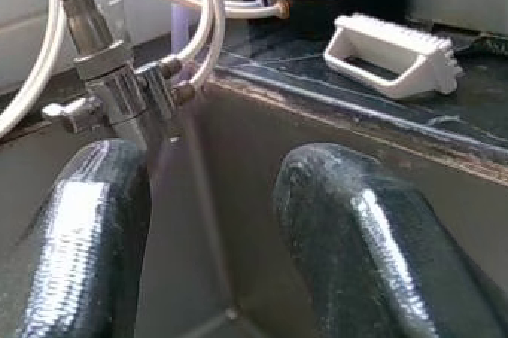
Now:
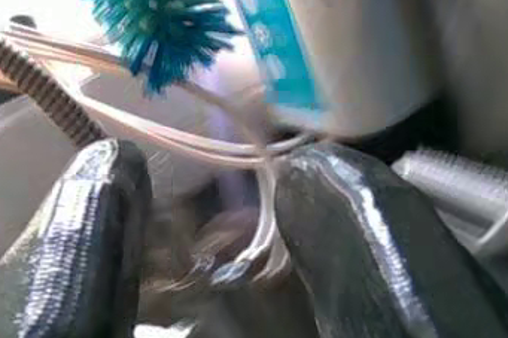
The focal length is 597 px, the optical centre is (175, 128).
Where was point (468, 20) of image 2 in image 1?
out of view
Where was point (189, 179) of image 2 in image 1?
[138, 18]
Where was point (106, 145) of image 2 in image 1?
on the gripper
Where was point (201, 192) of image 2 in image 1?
[147, 36]
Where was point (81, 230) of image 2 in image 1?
on the gripper
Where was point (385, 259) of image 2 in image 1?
on the gripper
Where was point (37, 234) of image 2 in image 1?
on the gripper
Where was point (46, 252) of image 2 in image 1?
on the gripper
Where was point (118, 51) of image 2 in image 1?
out of view
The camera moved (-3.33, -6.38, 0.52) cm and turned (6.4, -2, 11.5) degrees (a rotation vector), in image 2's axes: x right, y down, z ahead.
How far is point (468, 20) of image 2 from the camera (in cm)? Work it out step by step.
Same point in image 1: out of view, so can't triangulate
Depth ≈ 32.3 cm
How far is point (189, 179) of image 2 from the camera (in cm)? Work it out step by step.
Same point in image 1: (138, 18)
Lens distortion: small
Corrected for the turn = (138, 18) rotated by (-6.4, 2, -11.5) degrees = (145, 93)
Shift in y = 93 - 179 = -86 px
Pixels from centre = 93 - 128 = -35 px
Depth = (focal length × move down - pixels from centre × move ahead) / shift = (597 × (-6.38) - (-35) × 0.52) / (-86) = (-3808.86 - (-18.2)) / (-86) = -3790.66 / (-86) = 44.1 cm
